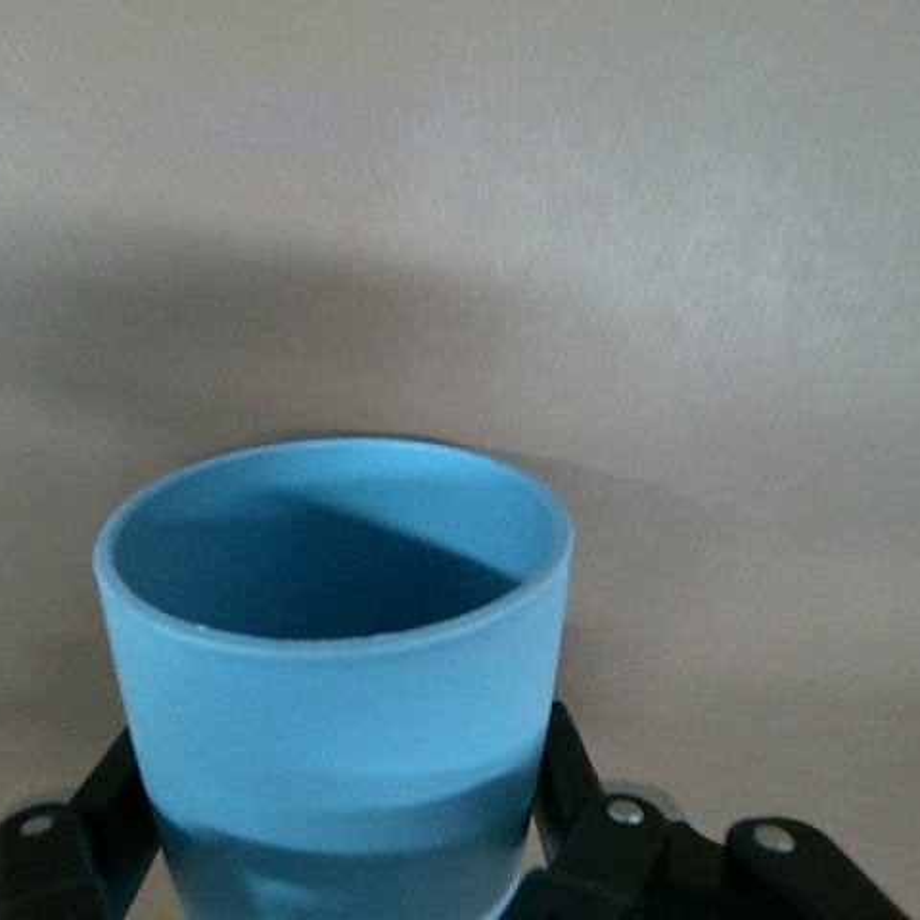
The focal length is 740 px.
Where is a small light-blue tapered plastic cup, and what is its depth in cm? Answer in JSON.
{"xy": [336, 612], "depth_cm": 16.8}
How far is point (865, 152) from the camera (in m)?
0.144
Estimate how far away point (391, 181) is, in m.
0.149
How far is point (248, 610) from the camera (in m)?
0.158
